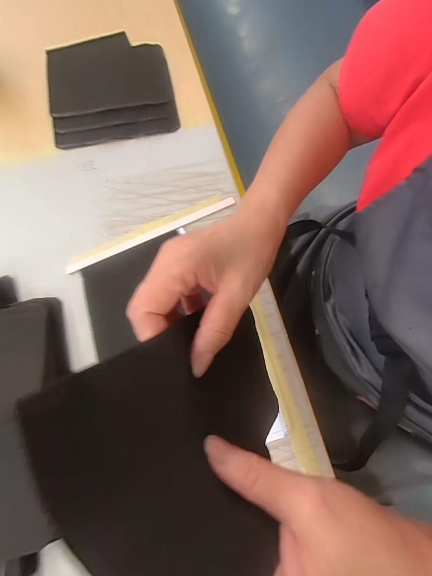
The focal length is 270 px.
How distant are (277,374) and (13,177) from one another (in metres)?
0.415

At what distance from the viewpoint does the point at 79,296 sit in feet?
1.012

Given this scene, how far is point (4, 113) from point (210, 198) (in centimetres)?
34.3

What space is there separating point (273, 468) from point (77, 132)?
0.436 meters

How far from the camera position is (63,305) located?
30.6 centimetres

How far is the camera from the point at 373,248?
0.251 metres

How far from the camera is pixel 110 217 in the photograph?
336mm

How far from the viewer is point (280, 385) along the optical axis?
28.5 cm

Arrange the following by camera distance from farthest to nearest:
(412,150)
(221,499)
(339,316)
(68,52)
1. (68,52)
2. (339,316)
3. (412,150)
4. (221,499)

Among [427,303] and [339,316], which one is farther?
[339,316]

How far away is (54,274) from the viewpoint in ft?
1.035

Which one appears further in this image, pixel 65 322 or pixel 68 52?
pixel 68 52

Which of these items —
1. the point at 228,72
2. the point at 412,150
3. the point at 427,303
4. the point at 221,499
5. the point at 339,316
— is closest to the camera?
the point at 221,499

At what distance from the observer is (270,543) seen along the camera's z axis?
0.438ft

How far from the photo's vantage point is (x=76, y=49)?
15.41 inches

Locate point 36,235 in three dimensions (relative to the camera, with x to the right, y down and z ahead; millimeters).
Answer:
(-221, -65, 329)

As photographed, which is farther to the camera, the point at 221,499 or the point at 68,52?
the point at 68,52

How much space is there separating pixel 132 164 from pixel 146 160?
0.019 meters

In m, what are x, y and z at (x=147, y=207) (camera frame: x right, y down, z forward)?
(-0.087, -0.102, 0.340)

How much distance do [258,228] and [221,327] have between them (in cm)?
7.4

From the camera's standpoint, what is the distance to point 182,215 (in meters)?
0.336

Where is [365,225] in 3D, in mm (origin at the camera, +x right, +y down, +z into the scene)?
(147, -61, 263)

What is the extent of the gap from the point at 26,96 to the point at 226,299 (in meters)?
0.475
